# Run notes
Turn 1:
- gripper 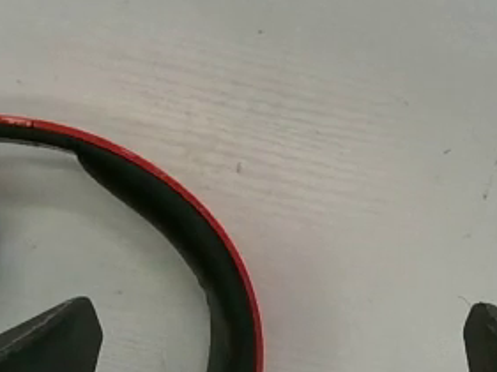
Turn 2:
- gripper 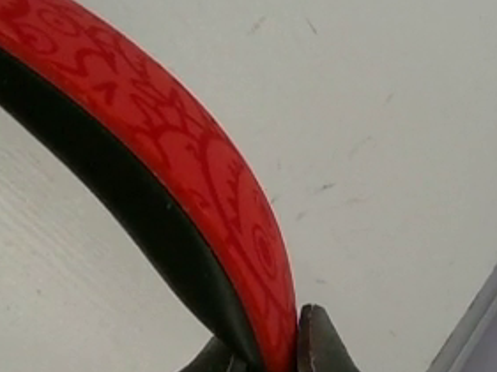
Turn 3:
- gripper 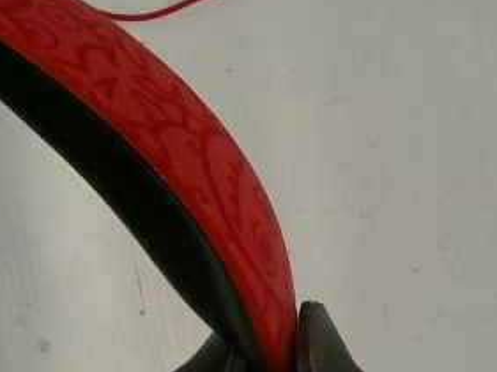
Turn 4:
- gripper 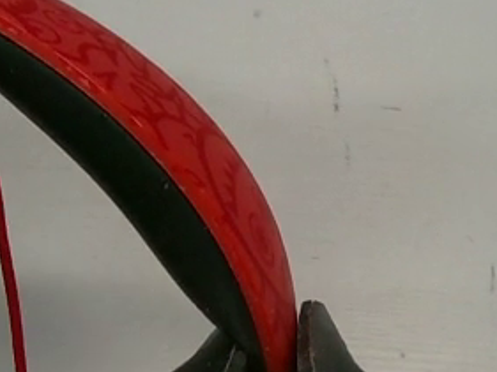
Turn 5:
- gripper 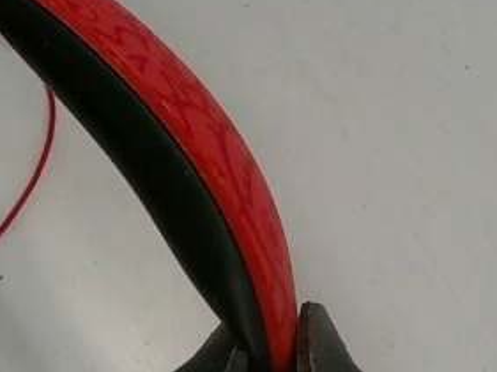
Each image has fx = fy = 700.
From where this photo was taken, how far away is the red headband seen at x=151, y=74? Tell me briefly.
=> Estimated at 4.4 in.
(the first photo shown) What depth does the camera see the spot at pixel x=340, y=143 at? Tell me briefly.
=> Roughly 11.5 in from the viewpoint.
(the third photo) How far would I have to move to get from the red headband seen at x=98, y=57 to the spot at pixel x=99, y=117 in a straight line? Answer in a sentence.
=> It's about 0.5 in.
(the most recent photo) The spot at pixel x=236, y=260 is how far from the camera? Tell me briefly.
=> About 4.3 in.
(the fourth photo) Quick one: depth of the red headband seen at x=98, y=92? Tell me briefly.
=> Somewhere near 4.2 in.
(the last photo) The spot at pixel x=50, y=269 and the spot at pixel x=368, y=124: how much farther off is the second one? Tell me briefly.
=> 2.6 in more distance.
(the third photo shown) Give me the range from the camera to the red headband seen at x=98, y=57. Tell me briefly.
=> 4.3 in, roughly.
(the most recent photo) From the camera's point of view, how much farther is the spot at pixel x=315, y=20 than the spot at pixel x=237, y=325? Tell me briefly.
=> 12.6 in, approximately.
